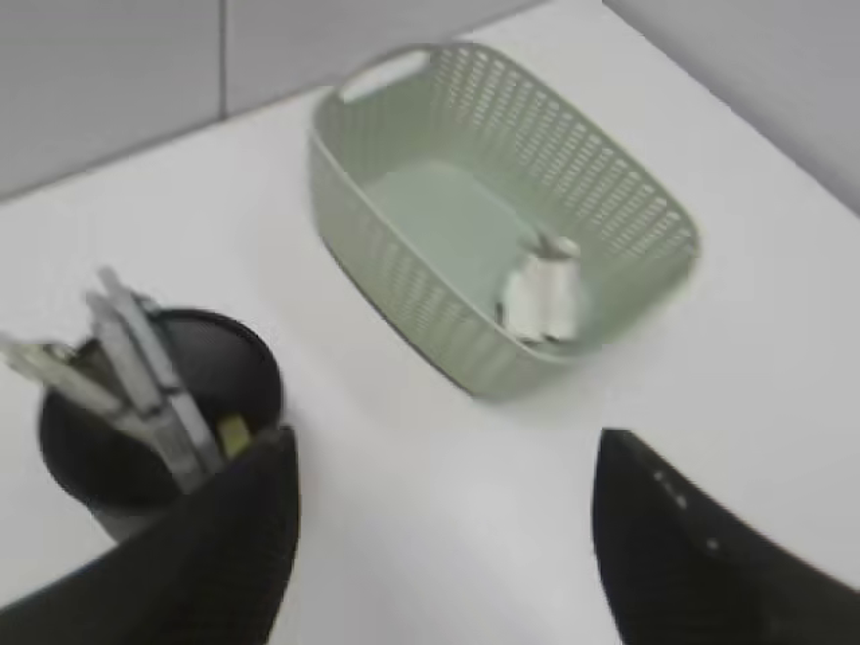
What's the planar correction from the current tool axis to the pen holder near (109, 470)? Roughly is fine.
left by 13 centimetres / down by 8 centimetres
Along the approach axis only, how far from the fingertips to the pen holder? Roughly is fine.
12 centimetres
